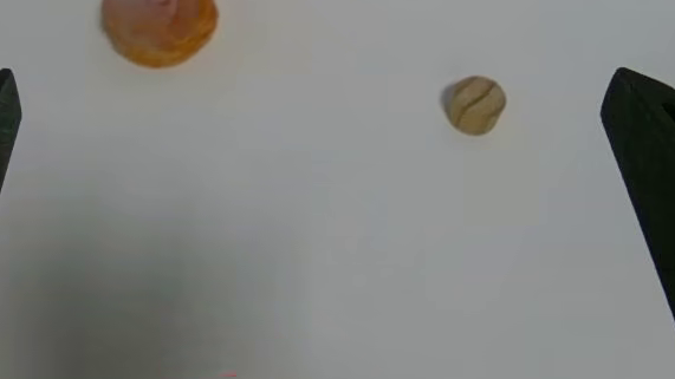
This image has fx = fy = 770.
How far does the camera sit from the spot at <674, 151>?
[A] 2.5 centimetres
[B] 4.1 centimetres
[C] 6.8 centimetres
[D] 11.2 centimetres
D
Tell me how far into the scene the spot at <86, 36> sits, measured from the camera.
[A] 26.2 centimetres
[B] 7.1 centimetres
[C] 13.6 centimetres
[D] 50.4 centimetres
D
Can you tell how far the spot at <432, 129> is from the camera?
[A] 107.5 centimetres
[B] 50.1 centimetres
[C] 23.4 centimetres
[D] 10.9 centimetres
B
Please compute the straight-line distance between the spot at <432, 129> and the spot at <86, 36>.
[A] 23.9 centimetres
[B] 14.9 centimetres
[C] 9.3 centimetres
A
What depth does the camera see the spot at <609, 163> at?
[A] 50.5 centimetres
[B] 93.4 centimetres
A
